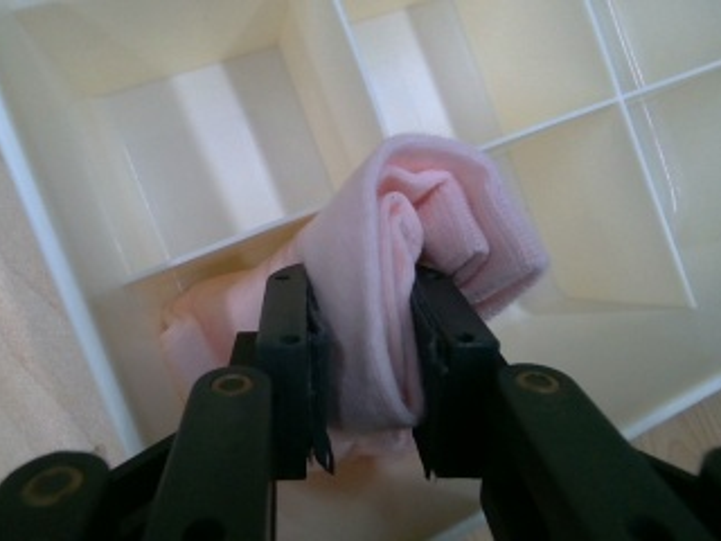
### the depth at the rolled pink cloth at <399, 271>? Report lengths in m. Just the number.
0.085

### Could you work out the distance between the rolled pink cloth at <399, 271> and the spot at <708, 80>? Report lengths in m. Just the number.
0.148

### Find the distance between the spot at <595, 86> and the camera. Report lengths in m. Just the number.
0.137

### From where this photo was taken, how far away is the spot at <512, 100>? Report lengths in m. Just the number.
0.166

### distance from camera to the spot at <3, 359>? Report lengths in m. Just the number.
0.126

